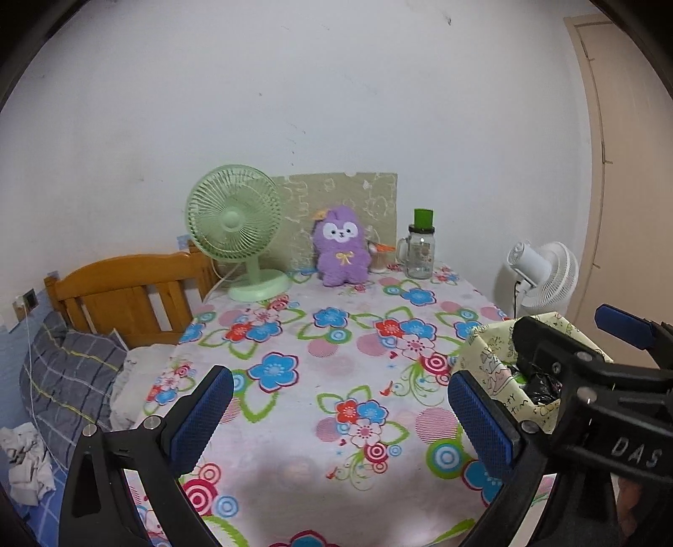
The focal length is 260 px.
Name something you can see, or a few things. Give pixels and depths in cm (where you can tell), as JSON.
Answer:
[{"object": "purple plush toy", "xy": [340, 248], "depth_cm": 65.1}, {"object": "wooden bed headboard", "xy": [125, 294], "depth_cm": 69.3}, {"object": "green desk fan", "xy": [236, 227], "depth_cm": 48.6}, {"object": "flowered table", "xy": [328, 349], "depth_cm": 44.0}, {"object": "grey pillow", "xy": [71, 378]}, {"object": "green lid", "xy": [423, 219], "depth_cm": 62.8}]

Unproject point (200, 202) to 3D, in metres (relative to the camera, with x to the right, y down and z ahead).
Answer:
(-0.288, -0.191, 0.457)

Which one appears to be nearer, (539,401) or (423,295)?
(539,401)

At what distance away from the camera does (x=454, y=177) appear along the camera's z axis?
713 mm

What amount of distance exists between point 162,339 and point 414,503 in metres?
0.951

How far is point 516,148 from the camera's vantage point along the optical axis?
0.674 metres

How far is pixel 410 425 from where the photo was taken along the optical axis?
290 millimetres

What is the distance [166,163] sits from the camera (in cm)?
58.1

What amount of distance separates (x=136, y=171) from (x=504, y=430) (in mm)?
965

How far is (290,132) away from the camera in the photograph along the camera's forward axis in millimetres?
610

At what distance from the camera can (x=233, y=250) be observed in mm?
521

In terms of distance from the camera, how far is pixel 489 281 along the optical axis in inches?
35.27

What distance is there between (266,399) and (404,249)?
0.575 m

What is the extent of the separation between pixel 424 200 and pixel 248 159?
21.23 inches

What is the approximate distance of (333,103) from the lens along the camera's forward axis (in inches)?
23.04

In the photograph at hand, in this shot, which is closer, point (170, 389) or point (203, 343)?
point (170, 389)

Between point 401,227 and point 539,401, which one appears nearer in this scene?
point 539,401

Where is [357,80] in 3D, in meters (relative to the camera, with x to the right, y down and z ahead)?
(0.053, -0.616, 0.556)
